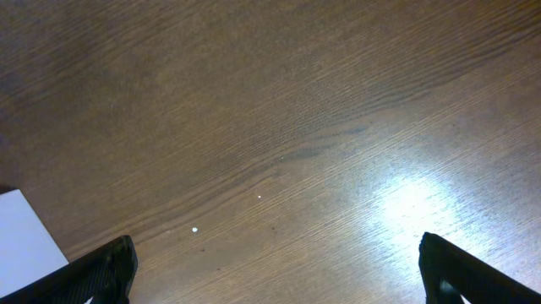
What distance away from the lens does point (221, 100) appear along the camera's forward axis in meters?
0.263

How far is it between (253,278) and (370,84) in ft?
0.771

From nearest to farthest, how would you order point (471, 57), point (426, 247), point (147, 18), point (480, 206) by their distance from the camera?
point (426, 247) → point (147, 18) → point (471, 57) → point (480, 206)

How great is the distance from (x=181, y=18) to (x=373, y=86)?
0.633ft

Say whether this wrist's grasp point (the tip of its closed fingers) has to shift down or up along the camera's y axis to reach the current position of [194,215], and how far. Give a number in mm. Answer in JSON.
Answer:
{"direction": "down", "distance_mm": 31}

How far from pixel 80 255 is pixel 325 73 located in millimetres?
307

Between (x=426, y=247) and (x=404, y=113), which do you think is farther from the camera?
(x=404, y=113)

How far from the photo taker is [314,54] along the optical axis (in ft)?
0.859

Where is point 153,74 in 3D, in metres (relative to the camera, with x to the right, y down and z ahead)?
(-0.107, -0.071, 0.255)

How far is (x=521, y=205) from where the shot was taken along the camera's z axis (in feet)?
0.980

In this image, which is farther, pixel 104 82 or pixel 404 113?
pixel 404 113

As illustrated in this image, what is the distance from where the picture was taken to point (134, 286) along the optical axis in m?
0.287

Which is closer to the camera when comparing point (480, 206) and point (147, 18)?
point (147, 18)

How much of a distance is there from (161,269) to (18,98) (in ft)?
0.699

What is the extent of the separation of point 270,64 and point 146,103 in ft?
0.405

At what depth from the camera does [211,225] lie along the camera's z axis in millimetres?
281

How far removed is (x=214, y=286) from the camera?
0.959ft

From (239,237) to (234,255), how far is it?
0.021m

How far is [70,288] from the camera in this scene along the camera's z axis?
0.215 ft

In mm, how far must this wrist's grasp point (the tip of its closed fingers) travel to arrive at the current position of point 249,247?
204

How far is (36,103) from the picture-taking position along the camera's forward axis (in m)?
0.253

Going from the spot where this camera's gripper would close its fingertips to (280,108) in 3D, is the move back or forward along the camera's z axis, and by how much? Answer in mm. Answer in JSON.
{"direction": "forward", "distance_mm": 173}

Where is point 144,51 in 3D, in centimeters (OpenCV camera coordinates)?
(-11.4, -9.2, 25.2)

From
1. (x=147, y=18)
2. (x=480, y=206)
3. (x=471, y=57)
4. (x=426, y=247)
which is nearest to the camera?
(x=426, y=247)

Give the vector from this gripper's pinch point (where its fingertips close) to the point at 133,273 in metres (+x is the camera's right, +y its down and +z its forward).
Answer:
(-0.047, 0.008, 0.001)

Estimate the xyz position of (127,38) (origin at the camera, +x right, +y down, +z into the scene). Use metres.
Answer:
(-0.129, -0.103, 0.249)

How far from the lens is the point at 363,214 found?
11.38 inches
